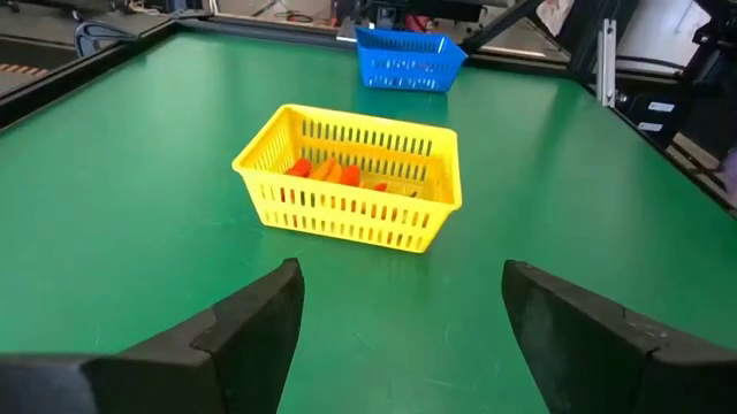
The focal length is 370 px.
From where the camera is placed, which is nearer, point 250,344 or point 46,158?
point 250,344

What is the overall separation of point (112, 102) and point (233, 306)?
0.454 m

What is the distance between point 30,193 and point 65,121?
125 millimetres

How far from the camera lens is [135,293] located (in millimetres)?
227

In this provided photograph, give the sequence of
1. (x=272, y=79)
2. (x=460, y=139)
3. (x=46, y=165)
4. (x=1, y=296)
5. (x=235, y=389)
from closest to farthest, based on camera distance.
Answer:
(x=235, y=389) → (x=1, y=296) → (x=46, y=165) → (x=460, y=139) → (x=272, y=79)

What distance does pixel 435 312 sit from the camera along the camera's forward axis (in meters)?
0.239

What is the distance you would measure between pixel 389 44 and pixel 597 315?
62.4 cm

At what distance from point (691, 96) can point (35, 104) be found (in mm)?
1024

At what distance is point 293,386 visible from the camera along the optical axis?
194 mm

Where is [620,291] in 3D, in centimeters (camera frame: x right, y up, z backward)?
(18.1, -5.9, -26.9)

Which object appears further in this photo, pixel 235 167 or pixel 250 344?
pixel 235 167

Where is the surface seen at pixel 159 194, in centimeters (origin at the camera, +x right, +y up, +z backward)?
(-17.3, 1.3, -30.1)

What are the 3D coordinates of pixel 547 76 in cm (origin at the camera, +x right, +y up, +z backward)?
(33.3, 25.5, -70.1)

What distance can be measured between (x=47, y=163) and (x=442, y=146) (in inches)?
13.38

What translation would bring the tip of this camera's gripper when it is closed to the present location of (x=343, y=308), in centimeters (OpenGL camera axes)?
(-2.8, -4.2, -12.5)

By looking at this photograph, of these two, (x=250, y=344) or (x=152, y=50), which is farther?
(x=152, y=50)

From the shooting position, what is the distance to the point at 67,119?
0.378 m

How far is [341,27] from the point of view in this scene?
0.746 metres

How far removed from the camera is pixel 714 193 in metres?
0.393

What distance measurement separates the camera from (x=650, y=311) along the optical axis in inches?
10.18

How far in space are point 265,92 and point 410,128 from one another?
0.820 feet

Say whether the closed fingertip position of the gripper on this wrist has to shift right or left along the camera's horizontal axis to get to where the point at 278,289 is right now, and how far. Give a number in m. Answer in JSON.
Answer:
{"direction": "left", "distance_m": 0.031}

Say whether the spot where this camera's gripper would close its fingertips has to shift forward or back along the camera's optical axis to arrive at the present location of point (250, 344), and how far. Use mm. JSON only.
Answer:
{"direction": "back", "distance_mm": 39}

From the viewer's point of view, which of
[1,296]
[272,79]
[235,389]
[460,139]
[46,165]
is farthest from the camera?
[272,79]

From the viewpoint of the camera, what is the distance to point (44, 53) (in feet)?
9.306

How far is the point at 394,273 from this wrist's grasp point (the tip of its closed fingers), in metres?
0.154

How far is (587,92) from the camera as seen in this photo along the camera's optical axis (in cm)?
65.4
